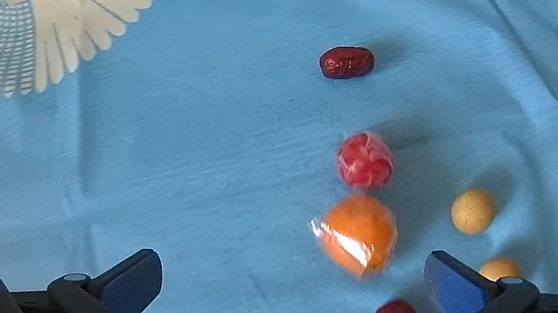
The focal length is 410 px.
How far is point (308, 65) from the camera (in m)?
0.25
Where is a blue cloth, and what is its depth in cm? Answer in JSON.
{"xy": [145, 147], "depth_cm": 23.0}
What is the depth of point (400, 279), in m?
0.20
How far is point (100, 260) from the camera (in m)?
0.21
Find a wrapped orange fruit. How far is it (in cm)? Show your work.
Position in the image: (358, 235)
Edge pixels: (335, 205), (385, 266)
Size in the image = sqrt((385 - 335)**2 + (266 - 205)**2) = 79 px
Real size ~ 3.8 cm
Distance = focal length * real size / size in the image = 410 * 3.8 / 79 = 19.7 cm
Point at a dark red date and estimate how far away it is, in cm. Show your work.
Position in the image: (346, 61)
Edge pixels: (319, 62), (374, 62)
Size in the image = 374 - 319 = 55 px
Real size ~ 3.4 cm
Distance = focal length * real size / size in the image = 410 * 3.4 / 55 = 25.3 cm
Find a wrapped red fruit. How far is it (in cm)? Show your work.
Position in the image: (365, 160)
Edge pixels: (336, 161), (393, 161)
Size in the image = 393 - 336 = 57 px
Real size ~ 3.0 cm
Distance = focal length * real size / size in the image = 410 * 3.0 / 57 = 21.6 cm
